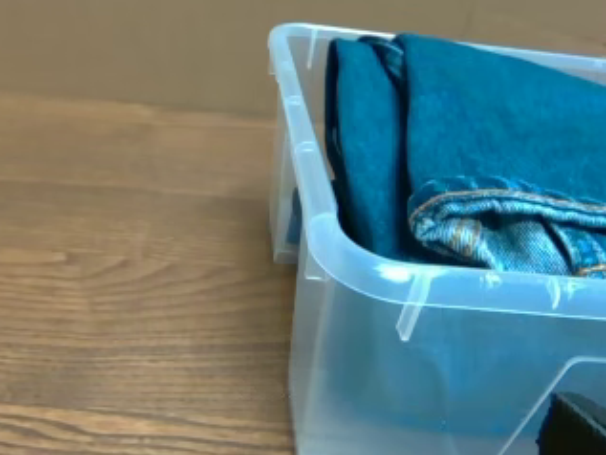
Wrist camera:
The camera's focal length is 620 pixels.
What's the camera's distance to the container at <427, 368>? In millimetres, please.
218 mm

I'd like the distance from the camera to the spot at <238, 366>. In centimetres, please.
33.2 cm

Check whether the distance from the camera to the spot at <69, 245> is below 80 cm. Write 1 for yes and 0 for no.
1

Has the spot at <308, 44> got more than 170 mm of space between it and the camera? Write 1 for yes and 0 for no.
1

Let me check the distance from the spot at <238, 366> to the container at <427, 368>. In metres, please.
0.141 m

